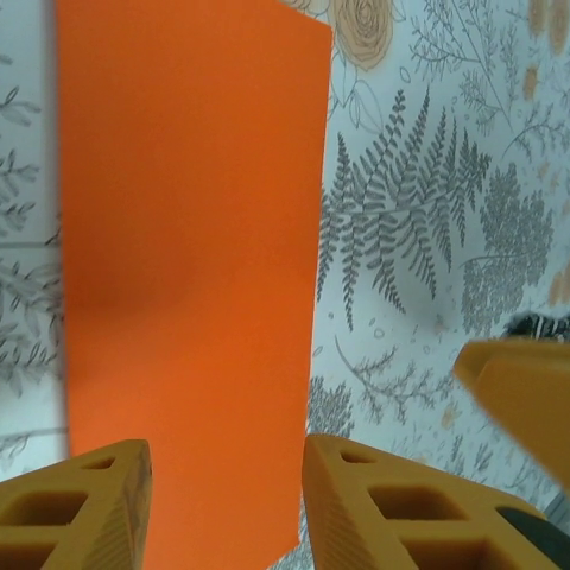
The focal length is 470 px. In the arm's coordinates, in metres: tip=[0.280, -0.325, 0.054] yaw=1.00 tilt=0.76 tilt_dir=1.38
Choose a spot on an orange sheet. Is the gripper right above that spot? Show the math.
Orange sheet: at (194, 101)
Going straight down, the gripper lands at: (119, 394)
Offset right in the image ≈ 0.026 m
Offset up in the image ≈ 0.077 m
Image right, in the arm's axes = (cos(yaw), sin(yaw)) = (cos(1.00), sin(1.00)) = (0.540, 0.841)
Image up, in the arm's axes = (-sin(yaw), cos(yaw)) = (-0.841, 0.540)
Move = offset right × image right + offset up × image up = 0.026 × (0.540, 0.841) + 0.077 × (-0.841, 0.540) = (-0.051, 0.063) m
Goal = tip + move = (0.280, -0.325) + (-0.051, 0.063) = (0.229, -0.262) m
Length of the move = √((-0.051)² + 0.063²) = 0.081 m
Lined up (within 0.02 m)? 0.081 ≥ 0.02, so no
